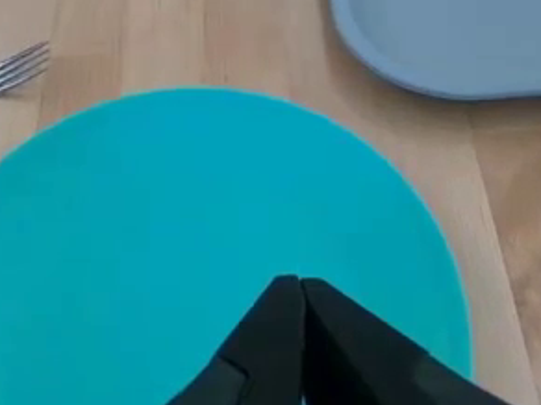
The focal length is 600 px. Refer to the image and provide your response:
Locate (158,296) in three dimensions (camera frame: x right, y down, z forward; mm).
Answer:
(-52, 43, 275)

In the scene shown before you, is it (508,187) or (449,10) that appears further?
(449,10)

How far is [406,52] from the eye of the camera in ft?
1.143

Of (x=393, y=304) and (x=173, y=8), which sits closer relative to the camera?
(x=393, y=304)

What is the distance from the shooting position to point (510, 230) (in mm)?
293

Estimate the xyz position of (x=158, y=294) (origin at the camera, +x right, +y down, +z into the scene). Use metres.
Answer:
(-0.052, 0.043, 0.276)

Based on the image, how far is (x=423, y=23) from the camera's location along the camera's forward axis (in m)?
0.360

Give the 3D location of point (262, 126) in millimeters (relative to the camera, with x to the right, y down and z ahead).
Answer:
(-5, -38, 307)

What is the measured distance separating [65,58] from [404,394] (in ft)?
1.101

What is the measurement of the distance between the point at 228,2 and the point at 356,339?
326mm

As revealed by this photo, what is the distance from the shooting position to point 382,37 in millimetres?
355

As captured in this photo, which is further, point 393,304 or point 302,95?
point 302,95

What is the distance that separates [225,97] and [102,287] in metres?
0.114

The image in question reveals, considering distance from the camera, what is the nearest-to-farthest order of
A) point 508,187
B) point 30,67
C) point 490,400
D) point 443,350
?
point 490,400 < point 443,350 < point 508,187 < point 30,67

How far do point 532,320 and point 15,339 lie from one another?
23.0 cm

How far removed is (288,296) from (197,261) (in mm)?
189

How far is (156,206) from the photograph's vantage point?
0.295 m

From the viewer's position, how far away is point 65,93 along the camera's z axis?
341mm

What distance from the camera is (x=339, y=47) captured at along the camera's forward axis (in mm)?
352

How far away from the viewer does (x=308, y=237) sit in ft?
0.936

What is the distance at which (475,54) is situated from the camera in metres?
0.347

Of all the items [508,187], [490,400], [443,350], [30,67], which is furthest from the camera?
[30,67]
